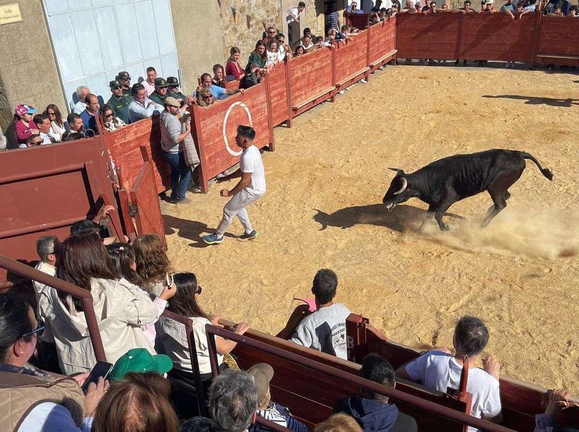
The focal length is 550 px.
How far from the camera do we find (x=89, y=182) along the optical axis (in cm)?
595

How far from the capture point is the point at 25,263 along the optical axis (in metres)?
6.11

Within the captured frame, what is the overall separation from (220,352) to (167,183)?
6.38 m

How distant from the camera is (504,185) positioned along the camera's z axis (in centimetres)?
783

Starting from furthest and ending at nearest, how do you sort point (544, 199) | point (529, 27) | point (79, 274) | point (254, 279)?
point (529, 27) > point (544, 199) > point (254, 279) > point (79, 274)

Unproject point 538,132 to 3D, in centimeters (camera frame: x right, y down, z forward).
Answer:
(530, -178, 1162)

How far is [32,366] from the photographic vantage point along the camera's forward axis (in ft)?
10.0

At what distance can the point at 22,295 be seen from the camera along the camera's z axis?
531 cm

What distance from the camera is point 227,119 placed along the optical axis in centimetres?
1024

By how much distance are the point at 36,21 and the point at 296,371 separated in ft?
28.9

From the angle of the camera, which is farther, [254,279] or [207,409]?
[254,279]

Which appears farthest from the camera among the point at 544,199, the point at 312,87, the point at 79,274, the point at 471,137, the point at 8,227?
the point at 312,87

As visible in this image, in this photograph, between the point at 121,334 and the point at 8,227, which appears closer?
the point at 121,334

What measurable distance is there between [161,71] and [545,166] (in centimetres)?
858

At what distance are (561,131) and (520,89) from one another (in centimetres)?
347

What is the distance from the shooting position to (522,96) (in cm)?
1410

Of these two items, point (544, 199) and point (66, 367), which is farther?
point (544, 199)

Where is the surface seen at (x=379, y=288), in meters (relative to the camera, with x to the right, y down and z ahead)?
(1.11, 0.89, 6.76)

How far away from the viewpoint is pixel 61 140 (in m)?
8.11

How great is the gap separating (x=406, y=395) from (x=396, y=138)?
9571 mm

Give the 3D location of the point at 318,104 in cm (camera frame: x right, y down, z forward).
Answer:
(77, -293, 1436)

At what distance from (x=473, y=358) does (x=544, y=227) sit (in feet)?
16.4

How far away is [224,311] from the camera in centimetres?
650
